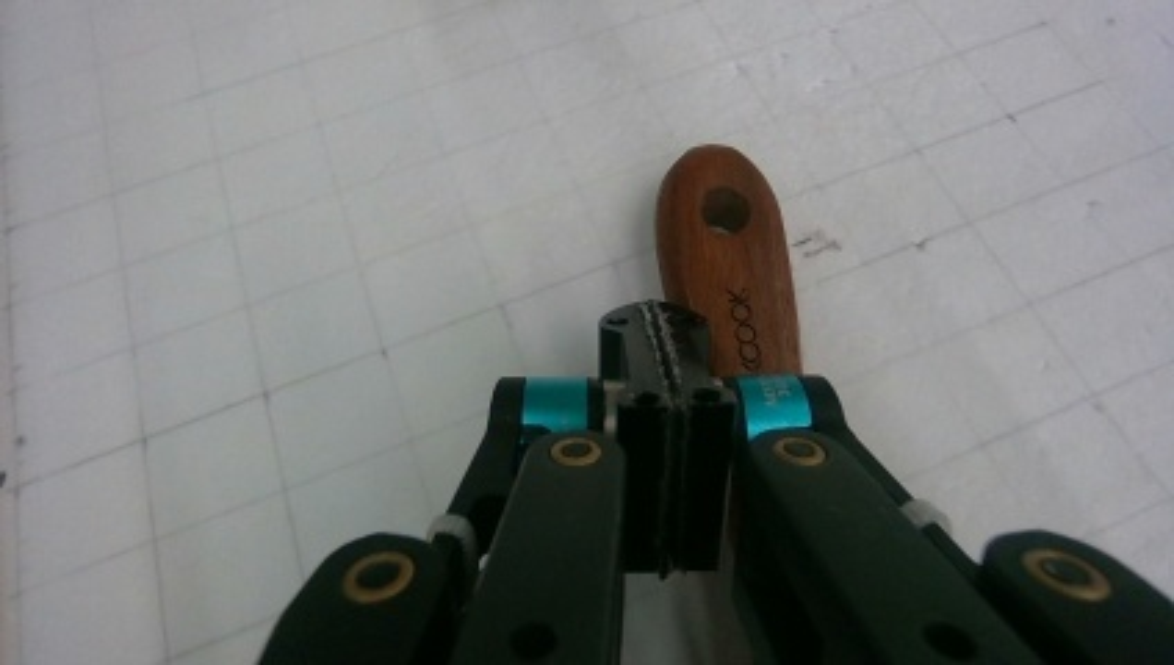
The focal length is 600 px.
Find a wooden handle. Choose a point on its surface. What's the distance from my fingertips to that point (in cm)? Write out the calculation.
Where the fingertips would meet: at (634, 366), depth: about 11.2 cm
Wooden handle: at (718, 217), depth: about 11.6 cm
Forward = object depth - fingertip depth = 11.6 - 11.2 = 0.4 cm
Right of the fingertips: about 1.6 cm
Down from the fingertips: about -2.8 cm
Distance = sqrt(forward^2 + right^2 + down^2) = sqrt(0.4^2 + 1.6^2 + (-2.8)^2) = 3.2 cm
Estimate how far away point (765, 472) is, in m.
0.06
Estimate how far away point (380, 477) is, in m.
0.11
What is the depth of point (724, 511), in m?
0.07
